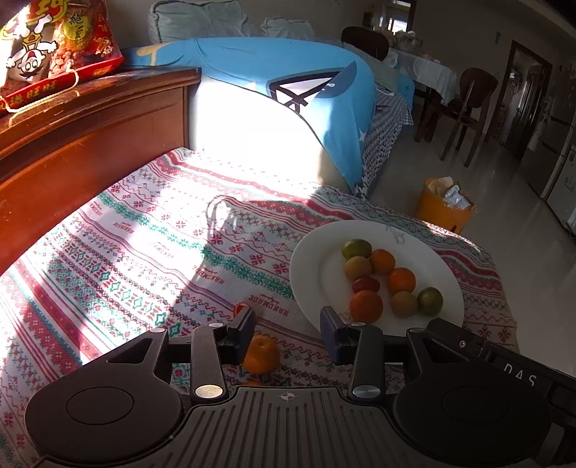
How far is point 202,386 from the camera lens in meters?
0.063

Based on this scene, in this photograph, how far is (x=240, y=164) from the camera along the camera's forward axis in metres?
0.434

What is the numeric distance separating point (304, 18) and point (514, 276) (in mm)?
1714

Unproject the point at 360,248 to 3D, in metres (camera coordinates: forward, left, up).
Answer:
(0.288, -0.078, 0.001)

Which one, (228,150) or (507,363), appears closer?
(507,363)

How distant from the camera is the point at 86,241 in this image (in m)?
0.262

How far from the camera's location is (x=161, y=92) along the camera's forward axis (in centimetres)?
34.5

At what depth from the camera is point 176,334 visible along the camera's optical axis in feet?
0.698

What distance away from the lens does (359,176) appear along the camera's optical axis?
42.1 centimetres

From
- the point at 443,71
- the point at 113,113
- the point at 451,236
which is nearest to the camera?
the point at 113,113

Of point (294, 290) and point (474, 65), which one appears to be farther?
point (474, 65)

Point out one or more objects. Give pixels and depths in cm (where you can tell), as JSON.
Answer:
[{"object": "white plate", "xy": [310, 266], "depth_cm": 28.4}, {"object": "loose mandarin", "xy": [261, 355], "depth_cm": 19.0}, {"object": "small red fruit", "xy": [239, 309]}, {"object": "red tomato", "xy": [365, 284], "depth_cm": 25.8}, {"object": "patterned cloth", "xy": [144, 252], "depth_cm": 27.0}]

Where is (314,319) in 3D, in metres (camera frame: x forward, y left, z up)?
(0.231, -0.022, -0.062)

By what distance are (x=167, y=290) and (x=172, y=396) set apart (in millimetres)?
204

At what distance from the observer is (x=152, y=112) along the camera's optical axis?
0.351 m

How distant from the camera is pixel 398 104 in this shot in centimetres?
127.1

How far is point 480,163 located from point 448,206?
2.193m

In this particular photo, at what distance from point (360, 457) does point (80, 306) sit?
275 mm
